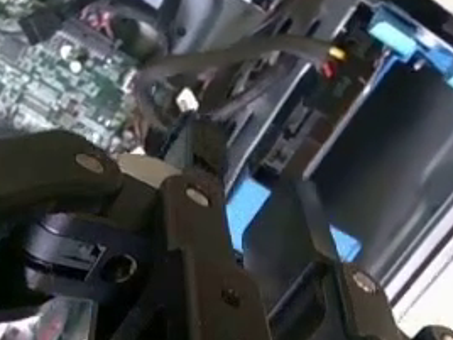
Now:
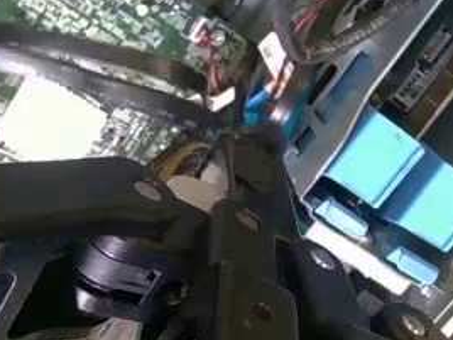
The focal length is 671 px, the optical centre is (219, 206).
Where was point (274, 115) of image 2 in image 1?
hidden
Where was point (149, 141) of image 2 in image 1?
hidden
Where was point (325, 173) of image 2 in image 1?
hidden
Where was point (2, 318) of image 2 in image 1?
on the gripper
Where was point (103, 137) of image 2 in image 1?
hidden
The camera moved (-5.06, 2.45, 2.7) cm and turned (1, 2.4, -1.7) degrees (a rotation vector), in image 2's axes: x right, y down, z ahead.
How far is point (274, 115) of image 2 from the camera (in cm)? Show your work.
Same point in image 1: hidden, so can't triangulate
Estimated depth ≈ 24.9 cm
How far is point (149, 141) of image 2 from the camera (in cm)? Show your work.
Same point in image 1: hidden, so can't triangulate
Estimated depth ≈ 35.4 cm
